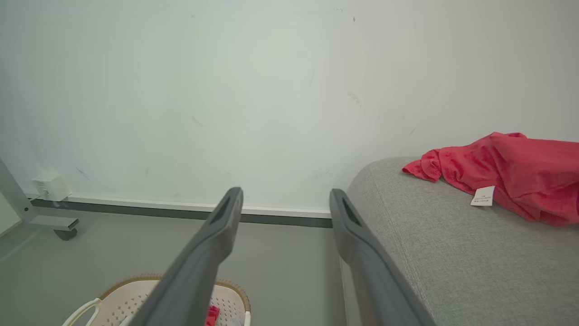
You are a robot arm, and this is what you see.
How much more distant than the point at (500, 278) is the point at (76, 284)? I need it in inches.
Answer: 14.8 inches.
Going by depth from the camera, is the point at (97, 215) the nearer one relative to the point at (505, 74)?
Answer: Nope.
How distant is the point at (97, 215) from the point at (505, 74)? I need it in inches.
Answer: 52.7 inches.
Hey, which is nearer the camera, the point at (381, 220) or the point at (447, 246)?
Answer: The point at (447, 246).
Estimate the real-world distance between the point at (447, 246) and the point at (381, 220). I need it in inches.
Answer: 3.9 inches.
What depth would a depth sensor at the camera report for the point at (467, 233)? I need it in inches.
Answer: 10.2 inches.
